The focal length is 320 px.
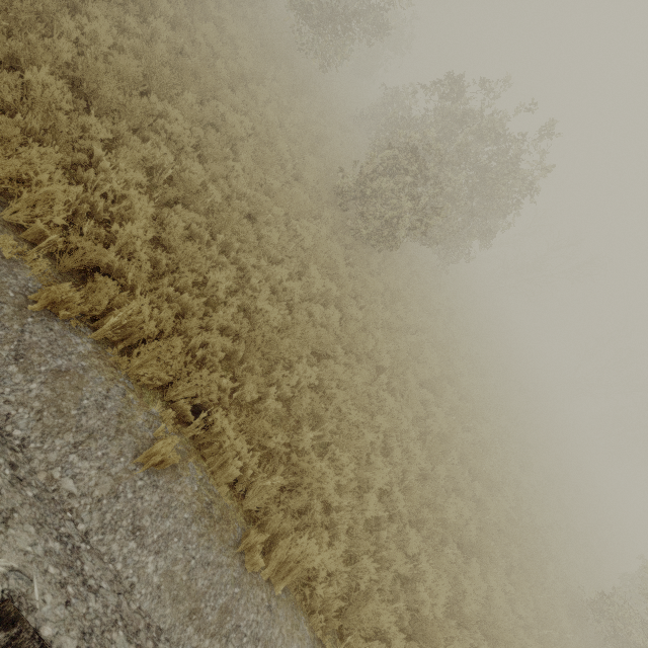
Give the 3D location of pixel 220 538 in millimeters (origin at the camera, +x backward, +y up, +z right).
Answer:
(-3754, -2481, -1202)

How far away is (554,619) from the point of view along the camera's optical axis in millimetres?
9242

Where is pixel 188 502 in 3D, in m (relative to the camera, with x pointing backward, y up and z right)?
(-3.66, -2.02, -1.53)

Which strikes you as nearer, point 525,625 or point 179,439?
point 179,439

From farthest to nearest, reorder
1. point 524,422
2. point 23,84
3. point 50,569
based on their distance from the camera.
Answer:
point 524,422, point 23,84, point 50,569

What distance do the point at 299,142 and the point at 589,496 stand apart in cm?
3160

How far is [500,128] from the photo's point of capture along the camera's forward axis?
1310cm

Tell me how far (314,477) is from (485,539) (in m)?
6.80

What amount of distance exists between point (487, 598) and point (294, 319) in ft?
28.6

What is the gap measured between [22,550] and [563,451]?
33067 millimetres

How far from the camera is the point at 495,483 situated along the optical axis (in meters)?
11.2

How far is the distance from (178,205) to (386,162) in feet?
26.2

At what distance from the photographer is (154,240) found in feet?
18.3

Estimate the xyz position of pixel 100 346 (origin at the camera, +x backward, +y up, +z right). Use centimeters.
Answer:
(-388, -27, -267)

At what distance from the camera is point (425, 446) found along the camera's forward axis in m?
8.73

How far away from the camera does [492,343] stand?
23781 mm

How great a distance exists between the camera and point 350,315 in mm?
9812

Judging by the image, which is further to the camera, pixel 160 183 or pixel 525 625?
pixel 525 625

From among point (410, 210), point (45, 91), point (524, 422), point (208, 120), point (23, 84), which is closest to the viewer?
point (45, 91)

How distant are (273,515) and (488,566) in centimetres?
714

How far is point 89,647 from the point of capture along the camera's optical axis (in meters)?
2.50

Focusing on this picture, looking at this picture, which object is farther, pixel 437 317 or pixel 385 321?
pixel 437 317

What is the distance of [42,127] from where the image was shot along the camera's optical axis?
181 inches
